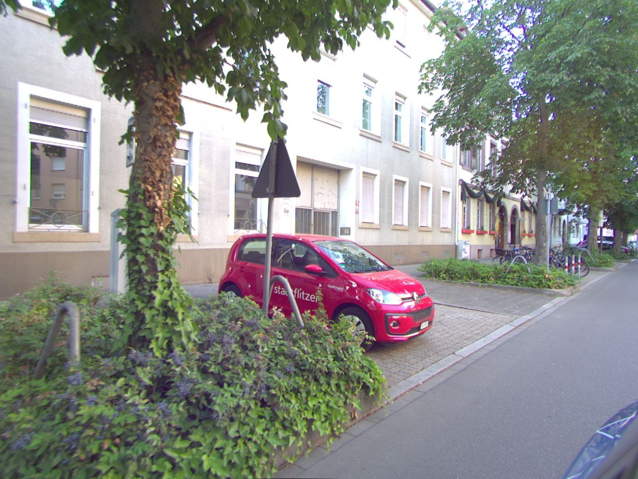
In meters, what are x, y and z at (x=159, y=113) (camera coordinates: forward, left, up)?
(2.80, 1.16, 0.88)

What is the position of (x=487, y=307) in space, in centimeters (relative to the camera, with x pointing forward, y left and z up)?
(857, -350, -138)

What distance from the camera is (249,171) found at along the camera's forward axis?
11201 millimetres

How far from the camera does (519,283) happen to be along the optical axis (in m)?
11.8

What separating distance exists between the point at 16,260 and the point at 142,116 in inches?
233

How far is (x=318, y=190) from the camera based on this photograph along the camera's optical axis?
1430 cm

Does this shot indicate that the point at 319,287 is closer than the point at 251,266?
Yes

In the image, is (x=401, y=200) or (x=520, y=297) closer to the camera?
(x=520, y=297)

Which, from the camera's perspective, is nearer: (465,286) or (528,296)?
(528,296)

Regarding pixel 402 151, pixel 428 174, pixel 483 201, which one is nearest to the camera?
pixel 402 151

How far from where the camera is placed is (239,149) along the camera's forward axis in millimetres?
10917

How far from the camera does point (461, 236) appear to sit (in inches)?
908

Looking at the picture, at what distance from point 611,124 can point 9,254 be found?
51.5 ft

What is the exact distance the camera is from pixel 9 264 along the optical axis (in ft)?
22.1

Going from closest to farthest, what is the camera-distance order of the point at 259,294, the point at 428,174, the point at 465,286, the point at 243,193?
the point at 259,294 < the point at 465,286 < the point at 243,193 < the point at 428,174

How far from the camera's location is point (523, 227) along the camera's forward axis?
33032 mm

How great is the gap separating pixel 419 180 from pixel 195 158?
12084 millimetres

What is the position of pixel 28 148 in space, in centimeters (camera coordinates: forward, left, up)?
(695, 537, 161)

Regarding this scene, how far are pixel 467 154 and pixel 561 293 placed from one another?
14963 mm

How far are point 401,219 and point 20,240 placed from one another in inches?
568

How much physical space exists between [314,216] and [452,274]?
197 inches

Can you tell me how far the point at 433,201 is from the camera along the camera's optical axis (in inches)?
794

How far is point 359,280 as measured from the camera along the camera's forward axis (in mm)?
5225
